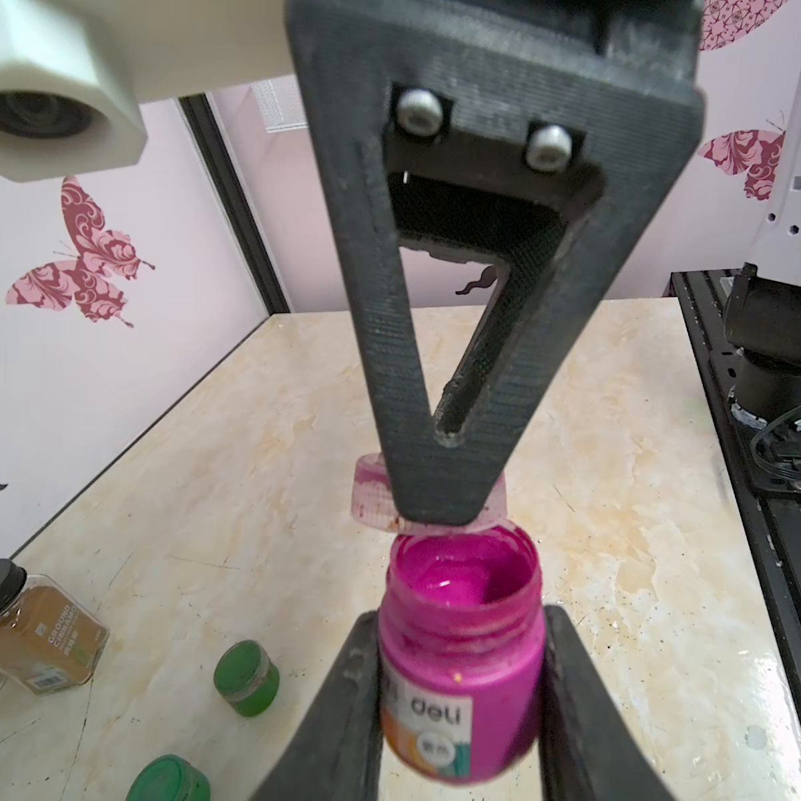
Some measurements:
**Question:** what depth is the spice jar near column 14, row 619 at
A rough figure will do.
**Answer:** About 31 cm

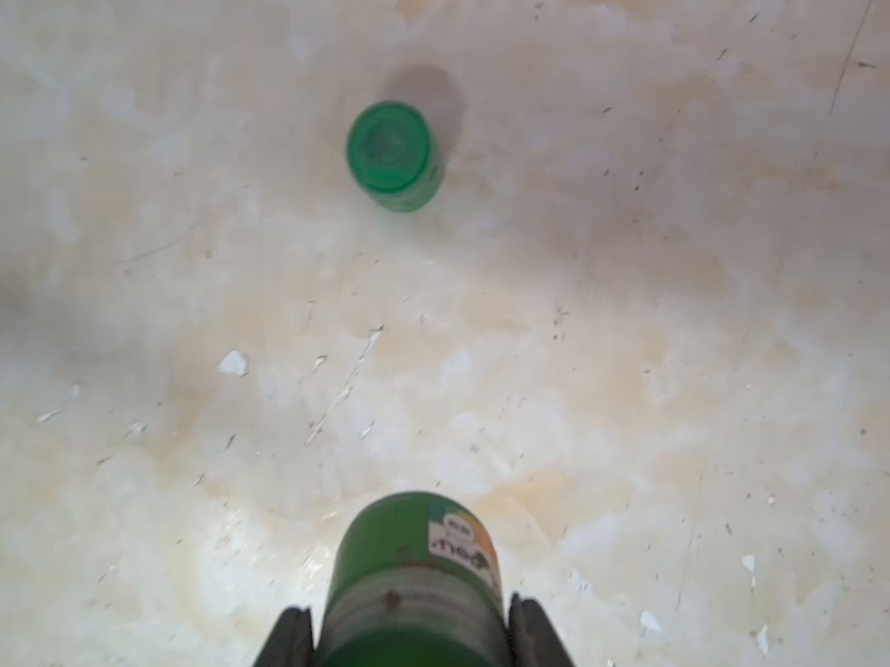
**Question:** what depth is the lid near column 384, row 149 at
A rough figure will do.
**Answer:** About 20 cm

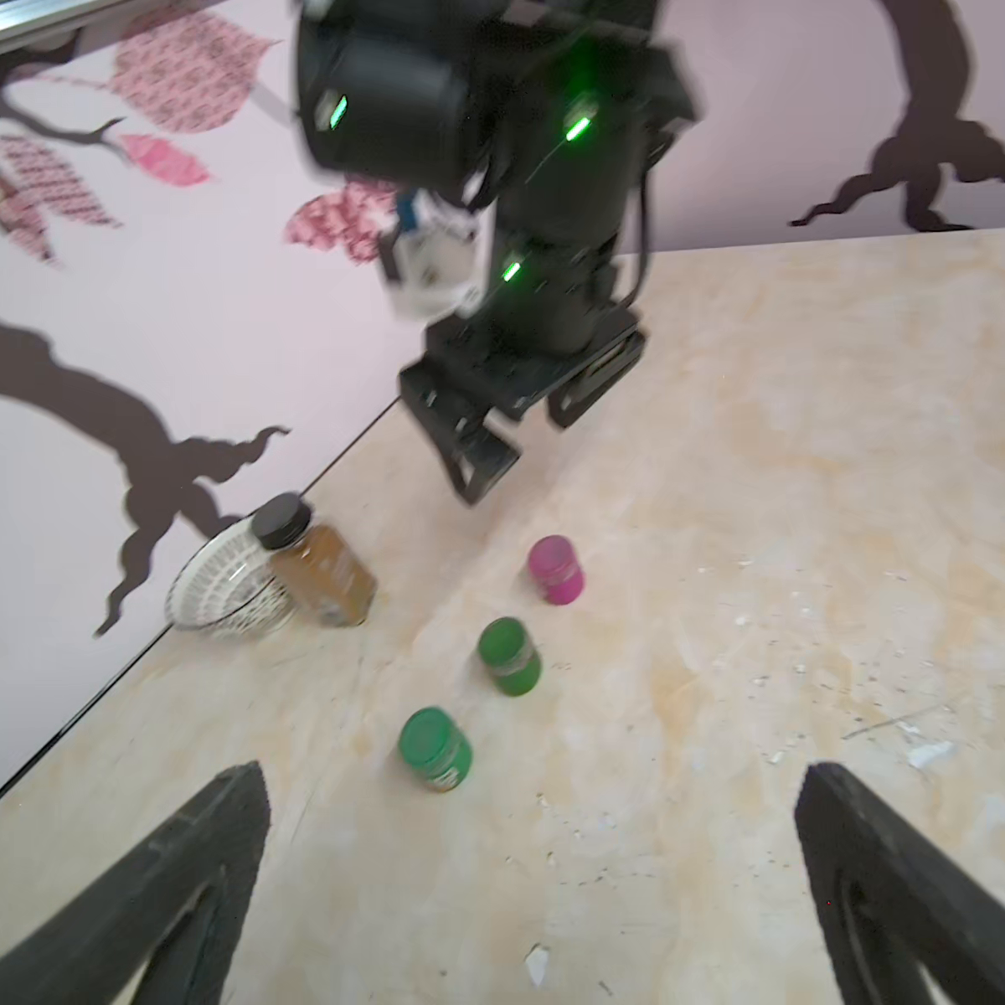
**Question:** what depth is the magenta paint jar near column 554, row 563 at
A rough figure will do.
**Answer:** About 38 cm

